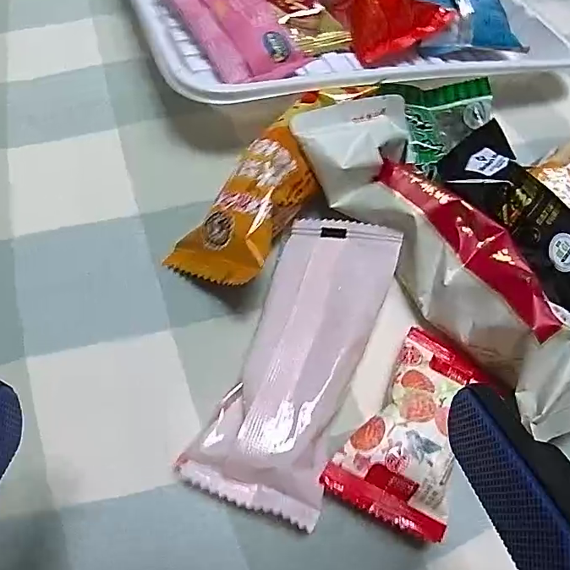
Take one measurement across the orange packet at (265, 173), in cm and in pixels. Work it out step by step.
Physical span ≈ 3.0 cm
Opposite edges: (241, 156), (304, 202)
Apparent span = √((304 - 241)² + (202 - 156)²) = 78 px
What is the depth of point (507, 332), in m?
0.152
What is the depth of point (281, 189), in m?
0.190
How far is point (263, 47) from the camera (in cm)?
25.0
